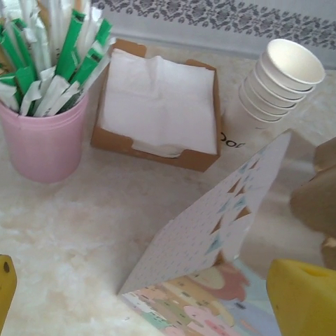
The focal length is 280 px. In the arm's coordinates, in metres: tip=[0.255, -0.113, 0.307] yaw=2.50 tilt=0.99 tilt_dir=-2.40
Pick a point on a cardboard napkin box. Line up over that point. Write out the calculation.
Cardboard napkin box: at (158, 105)
Where the gripper would land: (74, 308)
Error right in the image: about 0.099 m
Error up in the image: about 0.311 m
Image right, in the arm's axes = (cos(yaw), sin(yaw)) = (cos(2.50), sin(2.50)) = (-0.801, 0.598)
Image up, in the arm's axes = (-sin(yaw), cos(yaw)) = (-0.598, -0.801)
Move = error right * image right + error up * image up = 0.099 * (-0.801, 0.598) + 0.311 * (-0.598, -0.801) = (-0.265, -0.190) m
Target = tip + move = (0.255, -0.113) + (-0.265, -0.190) = (-0.010, -0.303) m
Length of the move = sqrt((-0.265)^2 + (-0.190)^2) = 0.326 m
Lined up to begin with (within 0.02 m)? 0.326 >= 0.02, so no
